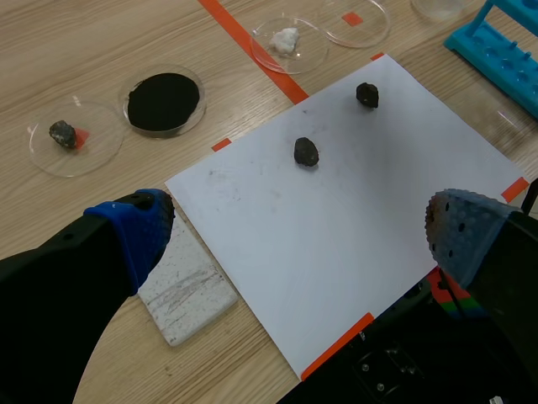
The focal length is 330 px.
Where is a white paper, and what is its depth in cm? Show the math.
Location: (336, 219)
Opposite edges: (294, 107), (416, 282)
Size in pixels = sqrt((416 - 294)^2 + (282 - 107)^2) = 213 px
True size: about 21.4 cm
Depth = focal length * true size / size in pixels = 330 * 21.4 / 213 = 33.2 cm
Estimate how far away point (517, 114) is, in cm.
36.9
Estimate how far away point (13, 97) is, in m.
0.351
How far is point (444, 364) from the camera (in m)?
0.276
